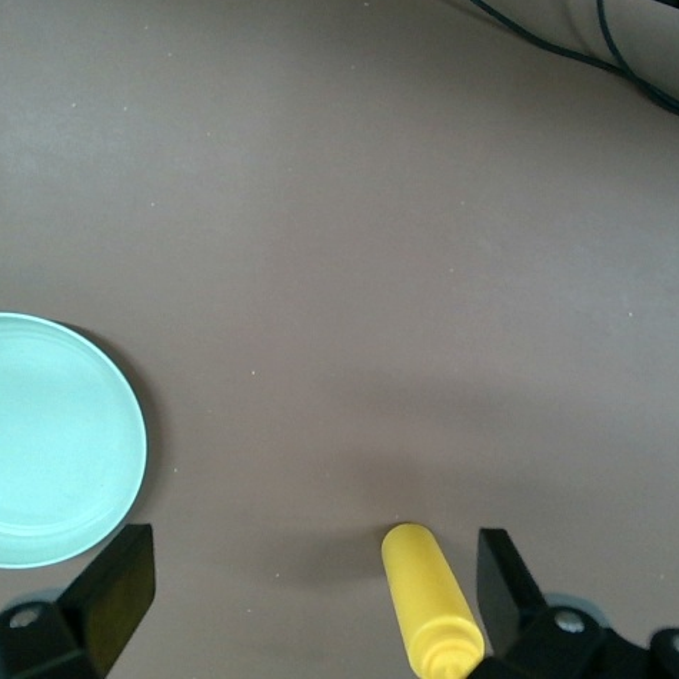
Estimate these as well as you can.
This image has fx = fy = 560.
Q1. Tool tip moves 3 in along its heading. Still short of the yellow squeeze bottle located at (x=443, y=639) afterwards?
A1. Yep

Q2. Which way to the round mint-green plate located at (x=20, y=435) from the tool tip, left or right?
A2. Left, I think.

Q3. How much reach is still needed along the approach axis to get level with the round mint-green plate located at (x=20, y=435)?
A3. Approximately 26.6 cm.

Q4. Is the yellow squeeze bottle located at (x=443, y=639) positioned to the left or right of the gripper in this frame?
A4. Right for the yellow squeeze bottle located at (x=443, y=639).

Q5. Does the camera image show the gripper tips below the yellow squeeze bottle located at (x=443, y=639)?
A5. Nope.

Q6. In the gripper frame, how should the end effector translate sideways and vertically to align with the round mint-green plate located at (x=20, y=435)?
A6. Move the gripper 25.0 cm to the left and 4.7 cm down.

